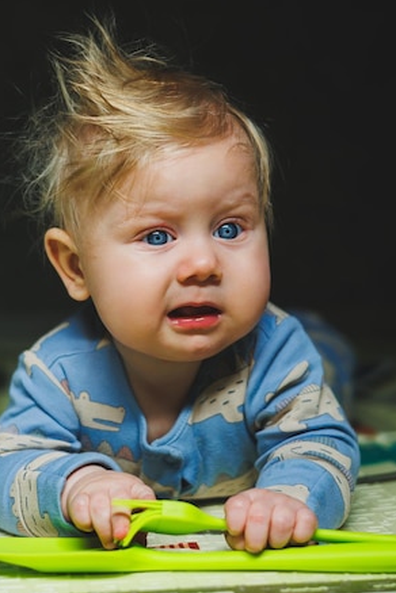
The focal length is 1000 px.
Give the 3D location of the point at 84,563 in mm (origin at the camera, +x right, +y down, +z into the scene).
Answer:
(-73, 172, 646)

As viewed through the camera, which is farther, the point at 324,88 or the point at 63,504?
the point at 324,88

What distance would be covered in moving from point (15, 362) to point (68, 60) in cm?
79

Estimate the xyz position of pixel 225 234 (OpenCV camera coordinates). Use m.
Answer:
(0.02, -0.04, 0.72)

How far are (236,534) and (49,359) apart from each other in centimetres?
22

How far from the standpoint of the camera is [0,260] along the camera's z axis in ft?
5.94

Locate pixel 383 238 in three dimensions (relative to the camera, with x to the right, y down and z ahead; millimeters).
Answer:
(348, -109, 1886)

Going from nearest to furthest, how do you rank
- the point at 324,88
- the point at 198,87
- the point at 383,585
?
the point at 383,585, the point at 198,87, the point at 324,88

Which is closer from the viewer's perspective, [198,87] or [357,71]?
[198,87]

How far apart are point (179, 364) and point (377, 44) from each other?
1.18 meters

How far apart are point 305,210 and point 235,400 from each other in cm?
110

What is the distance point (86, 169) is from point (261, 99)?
1076mm

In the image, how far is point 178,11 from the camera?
1.67 m

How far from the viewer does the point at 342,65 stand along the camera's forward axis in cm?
179

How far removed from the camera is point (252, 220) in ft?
2.38

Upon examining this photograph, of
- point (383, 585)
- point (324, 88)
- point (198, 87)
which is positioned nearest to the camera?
point (383, 585)

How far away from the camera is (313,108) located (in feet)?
5.90

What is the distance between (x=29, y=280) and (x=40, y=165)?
3.46 feet

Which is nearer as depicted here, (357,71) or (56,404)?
(56,404)

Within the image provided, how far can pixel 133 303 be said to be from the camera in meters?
0.70

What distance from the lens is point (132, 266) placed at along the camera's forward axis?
699 mm

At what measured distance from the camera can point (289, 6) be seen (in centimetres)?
175

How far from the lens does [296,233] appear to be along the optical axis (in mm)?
1854
